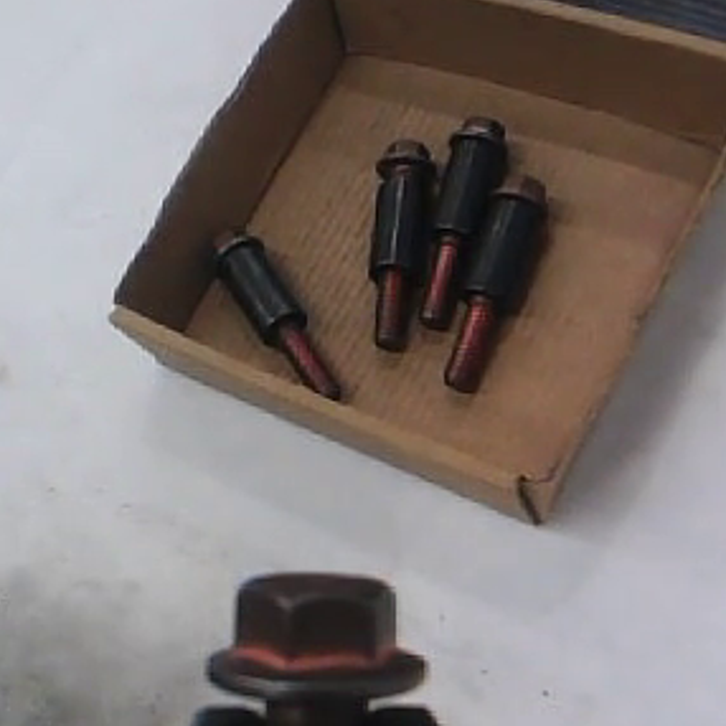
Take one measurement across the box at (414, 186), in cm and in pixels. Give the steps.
True size: about 16.2 cm
Endpoints: (231, 93), (651, 308)
Apparent size = sqrt((651 - 231)^2 + (308 - 93)^2) = 472 px
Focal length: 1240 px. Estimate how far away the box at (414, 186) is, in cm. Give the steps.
Depth = focal length * true size / apparent size = 1240 * 16.2 / 472 = 42.6 cm
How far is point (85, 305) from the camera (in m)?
0.46
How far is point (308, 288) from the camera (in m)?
0.44
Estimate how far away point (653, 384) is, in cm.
39.0
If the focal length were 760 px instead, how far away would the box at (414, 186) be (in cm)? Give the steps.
Depth = focal length * true size / apparent size = 760 * 16.2 / 472 = 26.1 cm
